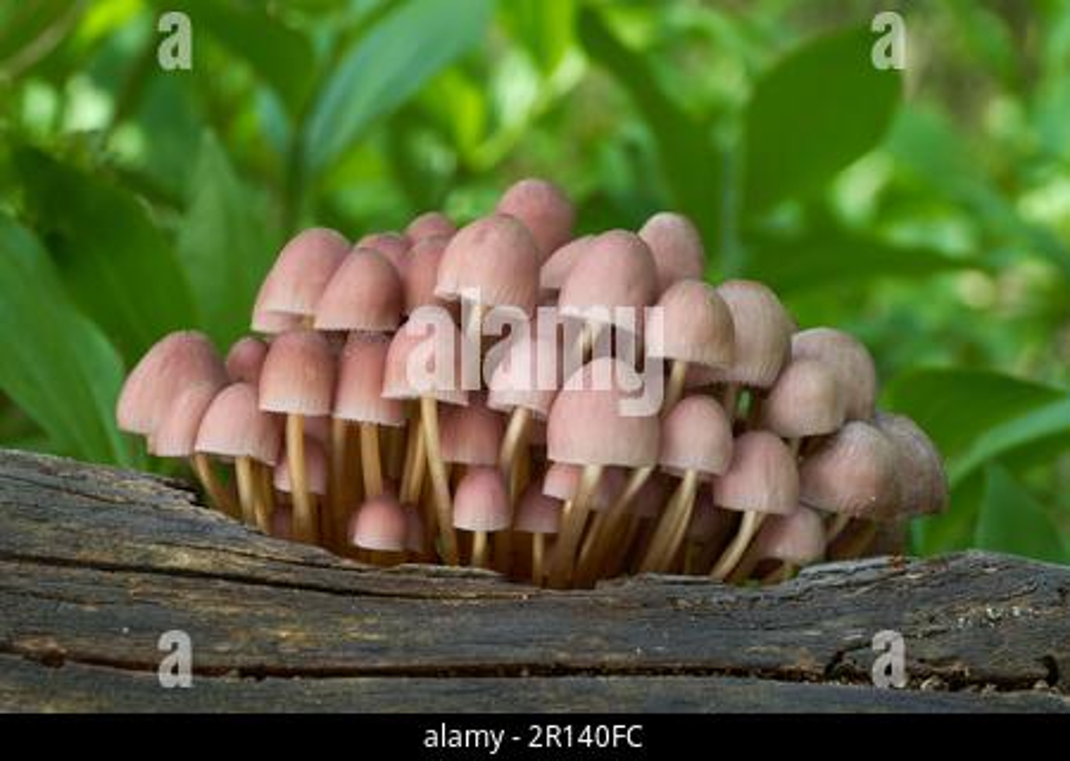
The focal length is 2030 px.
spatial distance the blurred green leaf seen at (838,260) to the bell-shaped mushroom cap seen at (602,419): 27 centimetres
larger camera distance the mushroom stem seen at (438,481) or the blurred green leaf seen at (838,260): the blurred green leaf
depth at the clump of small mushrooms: 36 centimetres
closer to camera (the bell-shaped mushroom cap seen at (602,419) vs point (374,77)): the bell-shaped mushroom cap seen at (602,419)
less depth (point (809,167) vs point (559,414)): point (559,414)
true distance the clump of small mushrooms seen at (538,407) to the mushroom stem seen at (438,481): 3 centimetres
